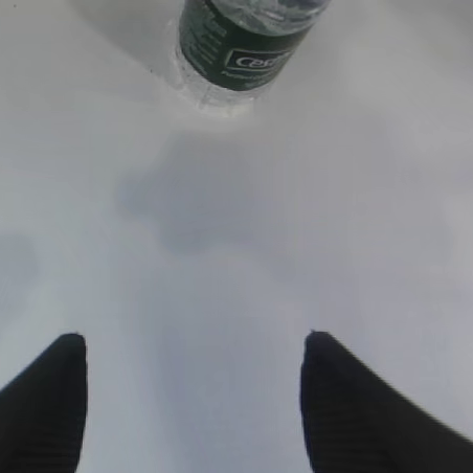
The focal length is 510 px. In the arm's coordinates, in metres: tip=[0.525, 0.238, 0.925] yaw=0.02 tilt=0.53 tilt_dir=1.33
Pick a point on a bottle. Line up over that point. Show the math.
Bottle: pixel (234, 44)
Going straight down, the gripper lands at: (150, 339)
Offset right in the image ≈ 0.025 m
Offset up in the image ≈ 0.114 m
Image right, in the arm's axes = (cos(yaw), sin(yaw)) = (cos(0.02), sin(0.02)) = (1.000, 0.020)
Image up, in the arm's axes = (-sin(yaw), cos(yaw)) = (-0.020, 1.000)
Move = offset right × image right + offset up × image up = 0.025 × (1.000, 0.020) + 0.114 × (-0.020, 1.000) = (0.023, 0.115) m
New position = tip + move = (0.525, 0.238) + (0.023, 0.115) = (0.548, 0.353) m
Length of the move = √(0.023² + 0.115²) = 0.117 m
Lined up already (within 0.02 m)? 0.117 ≥ 0.02, so no
